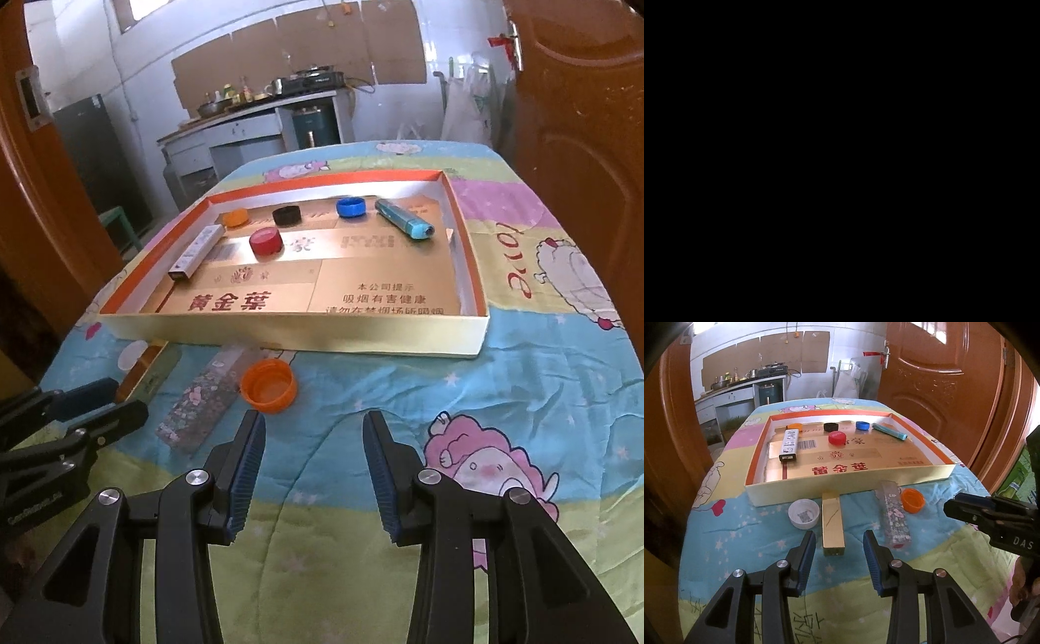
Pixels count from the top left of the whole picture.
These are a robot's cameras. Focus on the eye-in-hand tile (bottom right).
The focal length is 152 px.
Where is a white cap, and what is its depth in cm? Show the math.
Position in the image: (804, 514)
Opposite edges: (787, 514), (820, 514)
Span in the image = 820 − 787 = 33 px
Real span ≈ 3.1 cm
Depth = focal length × real span ÷ span in the image = 152 × 3.1 ÷ 33 = 14.3 cm
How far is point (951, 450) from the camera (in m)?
0.524
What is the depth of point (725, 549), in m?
0.110
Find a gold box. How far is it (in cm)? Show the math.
Position in the image: (833, 520)
Opposite edges: (822, 524), (842, 522)
Span in the image = √((842 − 822)² + (524 − 522)²) = 20 px
Real span ≈ 1.8 cm
Depth = focal length × real span ÷ span in the image = 152 × 1.8 ÷ 20 = 13.7 cm
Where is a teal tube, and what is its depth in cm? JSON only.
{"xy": [889, 431], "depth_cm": 28.5}
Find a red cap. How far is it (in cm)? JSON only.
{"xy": [837, 437], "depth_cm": 23.4}
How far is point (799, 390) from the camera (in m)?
1.573
